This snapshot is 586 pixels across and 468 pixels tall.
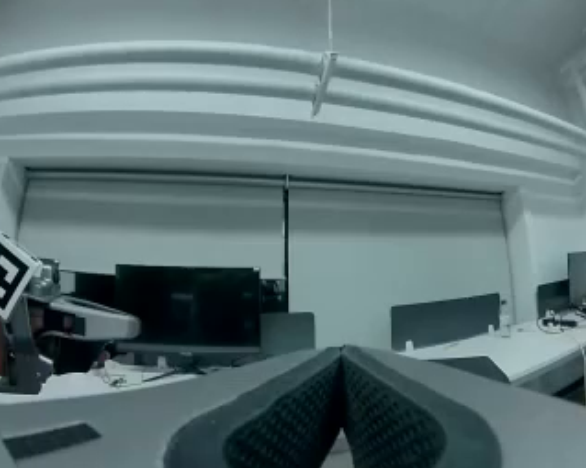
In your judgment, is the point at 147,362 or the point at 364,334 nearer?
the point at 147,362

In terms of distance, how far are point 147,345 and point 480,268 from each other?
2115 mm

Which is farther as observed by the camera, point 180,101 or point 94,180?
point 94,180

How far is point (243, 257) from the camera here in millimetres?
1632

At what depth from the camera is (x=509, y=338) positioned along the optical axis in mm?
1228

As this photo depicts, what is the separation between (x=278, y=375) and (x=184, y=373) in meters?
1.31

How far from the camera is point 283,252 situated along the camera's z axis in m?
1.66

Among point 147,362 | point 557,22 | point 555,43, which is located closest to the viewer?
point 147,362

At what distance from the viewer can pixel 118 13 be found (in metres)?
1.53

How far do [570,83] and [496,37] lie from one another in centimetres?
84.6

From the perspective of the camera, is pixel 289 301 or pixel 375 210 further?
pixel 375 210

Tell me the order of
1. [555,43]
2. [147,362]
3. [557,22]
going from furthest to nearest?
[555,43] > [557,22] > [147,362]

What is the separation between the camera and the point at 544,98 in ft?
5.95

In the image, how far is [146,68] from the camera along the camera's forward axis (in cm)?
121.7

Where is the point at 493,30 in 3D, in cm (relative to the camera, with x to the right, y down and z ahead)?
(172.7, -183.5, 169.3)

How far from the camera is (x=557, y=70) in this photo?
1.78 meters

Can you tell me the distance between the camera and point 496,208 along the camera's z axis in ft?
6.16

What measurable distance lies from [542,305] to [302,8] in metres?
2.81

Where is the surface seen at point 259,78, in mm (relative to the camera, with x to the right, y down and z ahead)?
(-175, -729, 1204)

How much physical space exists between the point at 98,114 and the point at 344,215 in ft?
5.18

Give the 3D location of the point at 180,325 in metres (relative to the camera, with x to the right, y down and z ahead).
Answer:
(-0.480, 0.388, 1.151)

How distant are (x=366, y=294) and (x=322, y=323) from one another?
1.066ft

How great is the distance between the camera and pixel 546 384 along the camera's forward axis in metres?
1.47
